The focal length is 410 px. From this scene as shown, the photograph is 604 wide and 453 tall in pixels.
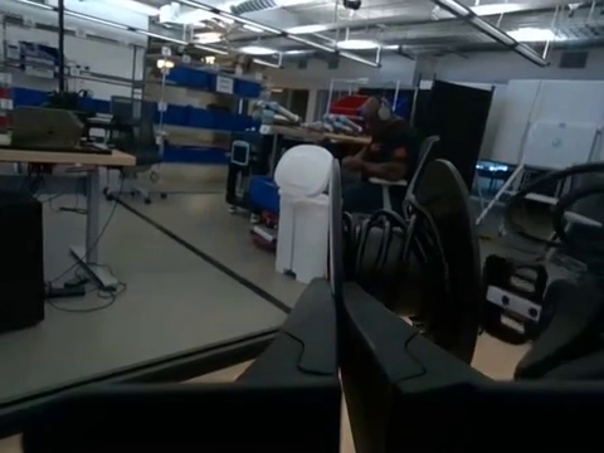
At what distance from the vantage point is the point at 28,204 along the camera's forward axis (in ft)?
5.416

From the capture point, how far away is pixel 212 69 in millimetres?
5194

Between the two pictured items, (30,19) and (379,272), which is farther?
(30,19)

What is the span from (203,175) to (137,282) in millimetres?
3110

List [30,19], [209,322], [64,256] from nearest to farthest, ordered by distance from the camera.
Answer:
[209,322] → [64,256] → [30,19]

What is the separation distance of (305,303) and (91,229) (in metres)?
2.676

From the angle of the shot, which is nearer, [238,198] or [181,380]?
[181,380]

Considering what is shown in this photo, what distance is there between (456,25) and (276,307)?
13.834 ft

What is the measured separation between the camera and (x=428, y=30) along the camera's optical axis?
15.899 feet

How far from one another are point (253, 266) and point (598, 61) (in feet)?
14.034

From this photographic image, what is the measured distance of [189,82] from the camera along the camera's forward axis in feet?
16.999

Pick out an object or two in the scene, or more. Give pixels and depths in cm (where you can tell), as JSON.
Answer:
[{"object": "thin wire", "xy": [335, 227]}, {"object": "disc", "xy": [448, 252], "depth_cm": 12.5}]

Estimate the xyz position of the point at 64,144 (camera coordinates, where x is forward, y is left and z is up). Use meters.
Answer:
(2.029, 1.180, 0.410)

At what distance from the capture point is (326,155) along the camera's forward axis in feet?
8.706

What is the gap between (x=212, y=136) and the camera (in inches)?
209.31

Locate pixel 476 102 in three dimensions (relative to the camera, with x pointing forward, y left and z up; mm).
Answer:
(4161, -1795, 1276)

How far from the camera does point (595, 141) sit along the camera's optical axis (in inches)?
140.80

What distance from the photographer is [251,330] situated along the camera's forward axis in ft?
6.702
